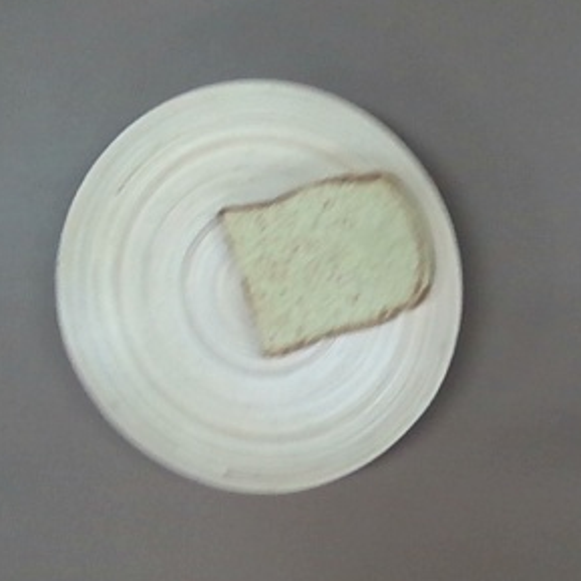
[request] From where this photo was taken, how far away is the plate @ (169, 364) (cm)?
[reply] 61.9
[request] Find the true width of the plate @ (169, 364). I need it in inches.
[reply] 12.2
